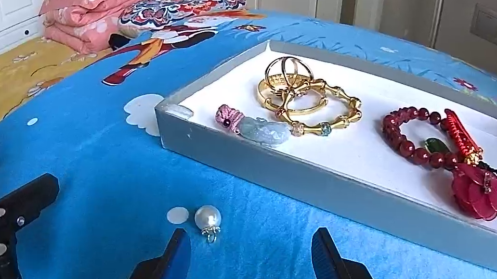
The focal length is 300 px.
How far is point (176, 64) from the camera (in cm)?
32.7
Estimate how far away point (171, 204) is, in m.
0.168
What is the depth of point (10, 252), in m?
0.088
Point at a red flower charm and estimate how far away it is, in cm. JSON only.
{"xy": [483, 194], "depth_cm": 13.9}
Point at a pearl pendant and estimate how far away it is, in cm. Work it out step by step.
Location: (207, 216)
Edges: (200, 207), (217, 233)
Span in pixels = √((217 − 200)² + (233 − 207)²) = 31 px
Physical span ≈ 1.6 cm
Distance = focal length × physical span / span in pixels = 300 × 1.6 / 31 = 15.5 cm
